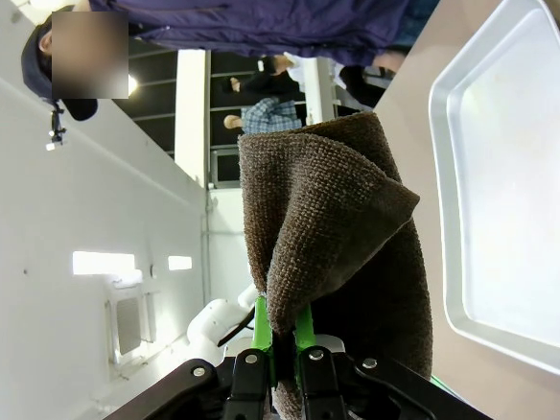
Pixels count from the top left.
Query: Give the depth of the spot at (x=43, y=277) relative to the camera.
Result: 1.86 metres.
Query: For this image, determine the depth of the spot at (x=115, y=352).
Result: 2.62 metres.
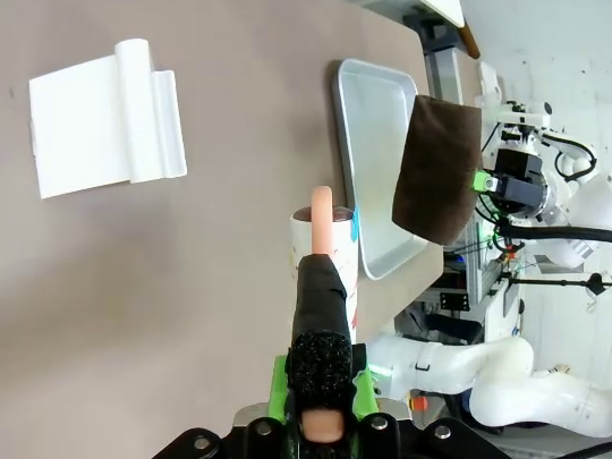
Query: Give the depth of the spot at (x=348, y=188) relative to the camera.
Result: 0.62 metres.
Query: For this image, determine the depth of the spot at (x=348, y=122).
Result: 0.64 metres.
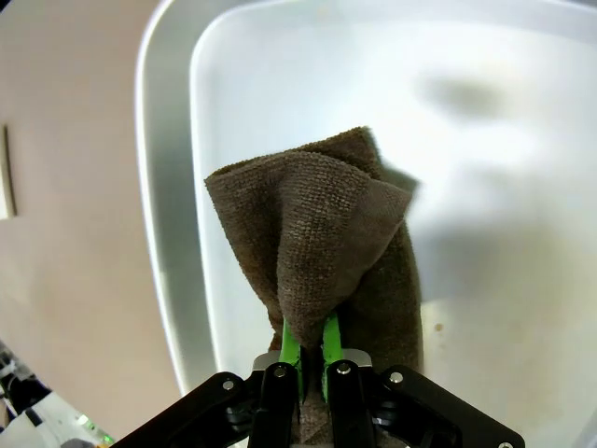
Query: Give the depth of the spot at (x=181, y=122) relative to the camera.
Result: 0.16 metres.
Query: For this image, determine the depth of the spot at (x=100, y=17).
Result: 0.18 metres.
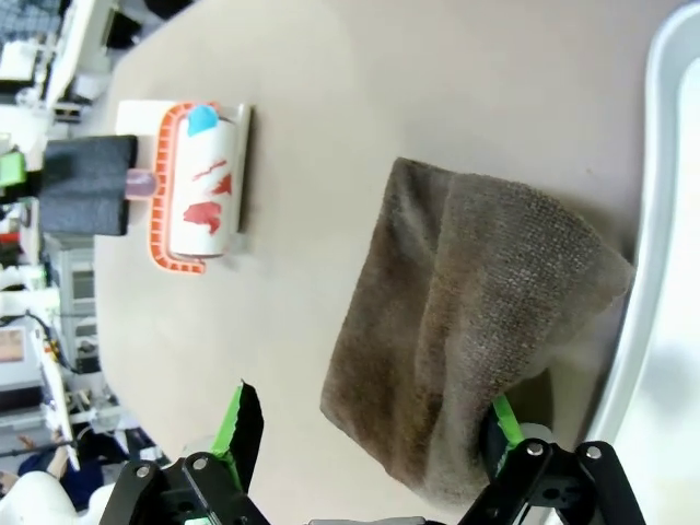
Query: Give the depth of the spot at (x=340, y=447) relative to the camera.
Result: 0.26 metres.
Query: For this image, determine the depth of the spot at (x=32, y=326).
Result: 1.91 metres.
